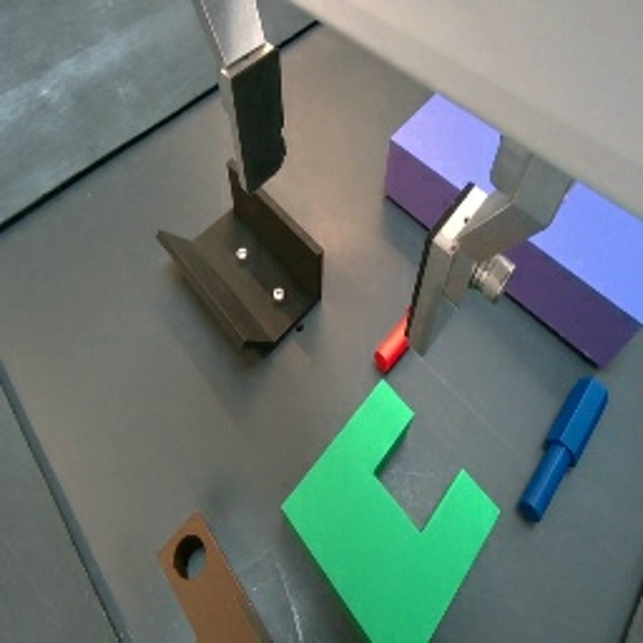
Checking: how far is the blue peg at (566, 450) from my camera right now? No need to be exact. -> About 0.28m.
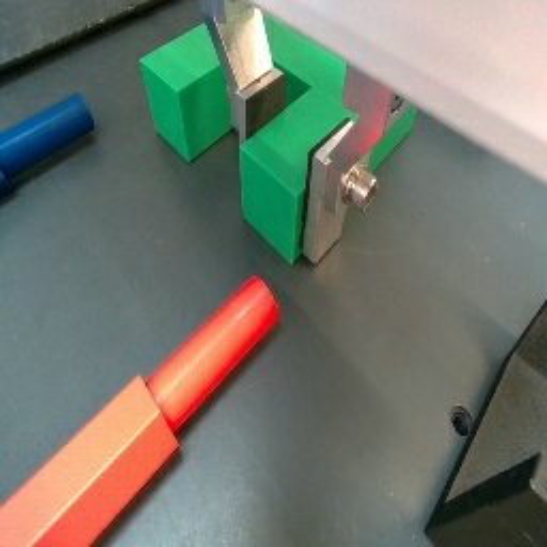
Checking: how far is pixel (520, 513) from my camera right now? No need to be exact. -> About 0.06m.
